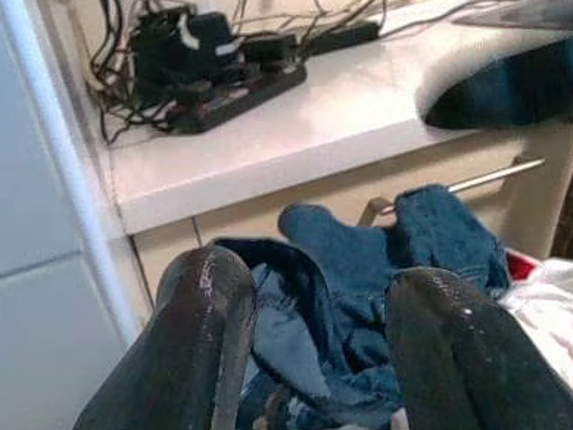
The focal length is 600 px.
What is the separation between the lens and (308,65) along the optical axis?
90.1 centimetres

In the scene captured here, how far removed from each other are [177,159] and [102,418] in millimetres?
554

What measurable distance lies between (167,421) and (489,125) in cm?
15.4

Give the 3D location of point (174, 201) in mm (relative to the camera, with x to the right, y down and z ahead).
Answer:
(-101, -12, 532)

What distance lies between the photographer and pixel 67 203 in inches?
11.02

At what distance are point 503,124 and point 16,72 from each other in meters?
0.20

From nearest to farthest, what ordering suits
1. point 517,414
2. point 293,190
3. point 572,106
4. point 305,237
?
point 517,414
point 572,106
point 305,237
point 293,190

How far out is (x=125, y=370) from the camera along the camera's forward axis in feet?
0.22

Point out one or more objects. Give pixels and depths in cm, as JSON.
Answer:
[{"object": "denim", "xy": [351, 301], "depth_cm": 45.9}]

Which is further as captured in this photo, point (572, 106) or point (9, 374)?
point (9, 374)

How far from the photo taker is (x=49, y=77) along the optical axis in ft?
0.89

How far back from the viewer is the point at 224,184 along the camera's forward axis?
0.55 metres

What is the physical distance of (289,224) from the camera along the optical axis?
0.53 m

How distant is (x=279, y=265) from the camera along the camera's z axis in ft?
1.50

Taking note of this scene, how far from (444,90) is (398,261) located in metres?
0.34

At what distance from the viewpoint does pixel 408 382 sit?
0.09 meters

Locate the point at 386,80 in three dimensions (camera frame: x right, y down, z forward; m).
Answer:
(0.126, -0.169, 0.758)

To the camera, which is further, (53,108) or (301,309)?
(301,309)
